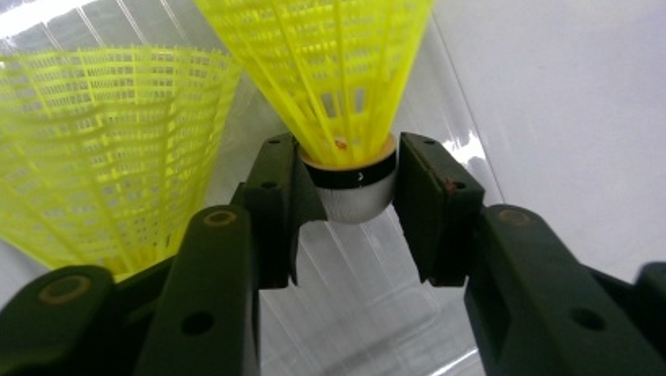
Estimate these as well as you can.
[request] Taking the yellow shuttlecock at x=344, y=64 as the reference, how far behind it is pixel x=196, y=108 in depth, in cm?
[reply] approximately 2.4cm
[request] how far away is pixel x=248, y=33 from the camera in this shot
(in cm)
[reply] approximately 6.2cm
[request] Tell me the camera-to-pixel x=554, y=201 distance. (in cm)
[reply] approximately 13.8cm
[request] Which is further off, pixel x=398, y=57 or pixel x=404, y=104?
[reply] pixel x=404, y=104
